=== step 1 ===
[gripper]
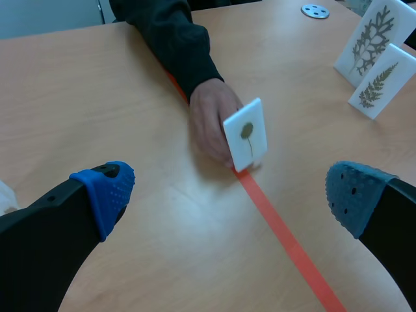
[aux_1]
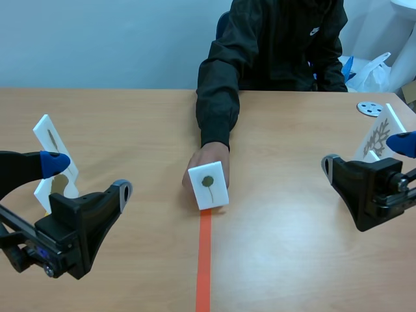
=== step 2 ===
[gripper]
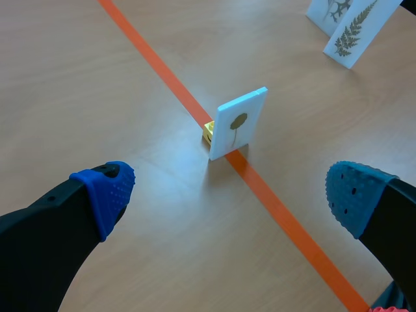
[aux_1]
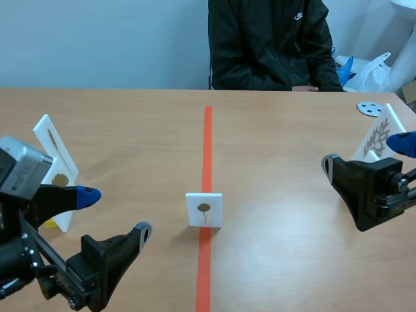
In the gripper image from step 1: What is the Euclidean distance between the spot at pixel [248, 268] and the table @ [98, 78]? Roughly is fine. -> 15 inches
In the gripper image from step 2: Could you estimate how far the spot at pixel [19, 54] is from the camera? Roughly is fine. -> 13 inches
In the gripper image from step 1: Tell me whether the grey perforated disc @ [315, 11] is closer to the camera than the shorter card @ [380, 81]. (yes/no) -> No
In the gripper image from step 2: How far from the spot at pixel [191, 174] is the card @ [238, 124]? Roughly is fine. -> 3 inches
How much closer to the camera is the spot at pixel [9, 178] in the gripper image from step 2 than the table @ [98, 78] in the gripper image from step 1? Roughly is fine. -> 7 inches
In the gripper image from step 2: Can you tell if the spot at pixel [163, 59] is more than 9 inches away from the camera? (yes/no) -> Yes
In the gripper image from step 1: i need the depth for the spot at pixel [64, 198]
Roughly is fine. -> 3 inches
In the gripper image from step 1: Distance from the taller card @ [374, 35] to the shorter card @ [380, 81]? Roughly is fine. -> 4 inches
